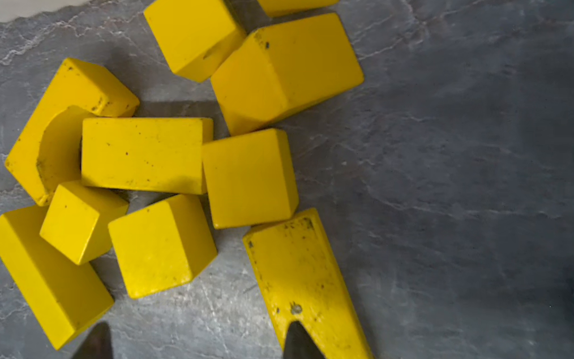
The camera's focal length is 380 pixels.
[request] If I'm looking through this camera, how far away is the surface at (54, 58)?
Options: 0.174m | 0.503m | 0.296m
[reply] 0.174m
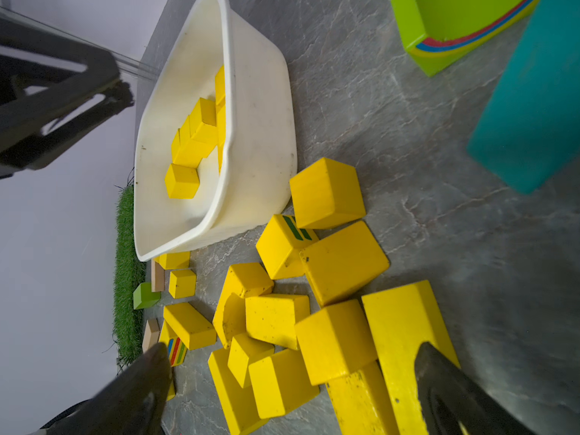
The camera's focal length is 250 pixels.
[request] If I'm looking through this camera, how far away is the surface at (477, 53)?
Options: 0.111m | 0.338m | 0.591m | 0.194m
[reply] 0.111m
